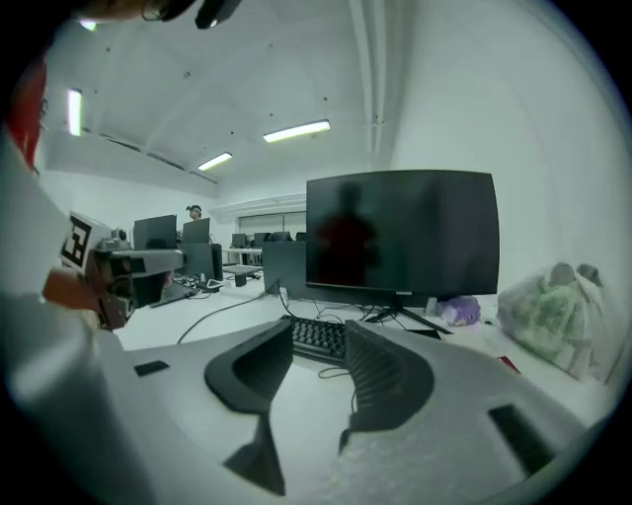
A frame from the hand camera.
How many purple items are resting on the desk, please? There is one purple item on the desk.
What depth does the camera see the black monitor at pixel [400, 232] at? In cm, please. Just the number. 38
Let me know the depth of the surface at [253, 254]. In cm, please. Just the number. 421
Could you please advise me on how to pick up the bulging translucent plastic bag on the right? Gently, by its gathered top.
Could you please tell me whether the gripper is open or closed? The gripper is open.
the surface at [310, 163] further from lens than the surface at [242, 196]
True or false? false
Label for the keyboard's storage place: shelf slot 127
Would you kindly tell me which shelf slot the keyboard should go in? Shelf slot 127
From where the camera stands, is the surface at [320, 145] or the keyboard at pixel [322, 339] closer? keyboard at pixel [322, 339]
